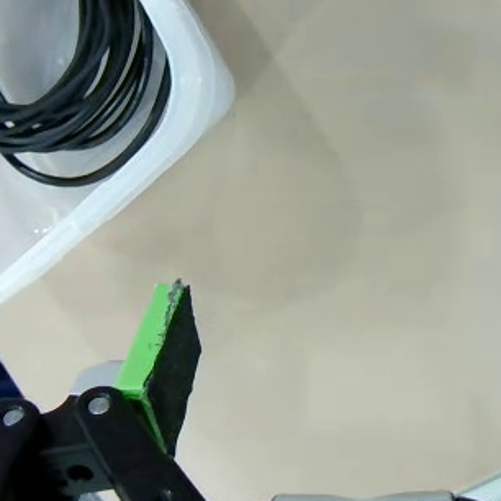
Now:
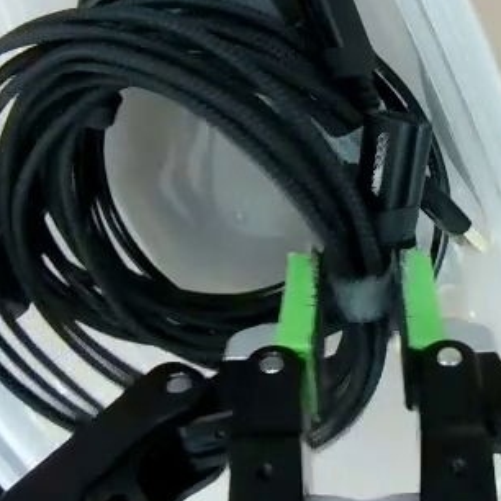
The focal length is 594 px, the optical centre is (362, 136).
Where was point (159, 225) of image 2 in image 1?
[26, 93]
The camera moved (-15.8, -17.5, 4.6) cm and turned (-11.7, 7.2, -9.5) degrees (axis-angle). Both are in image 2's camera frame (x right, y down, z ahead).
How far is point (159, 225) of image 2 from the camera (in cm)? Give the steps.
Same point in image 1: (26, 93)
Lens distortion: too large to triangulate
Depth by eye ≈ 25.8 cm
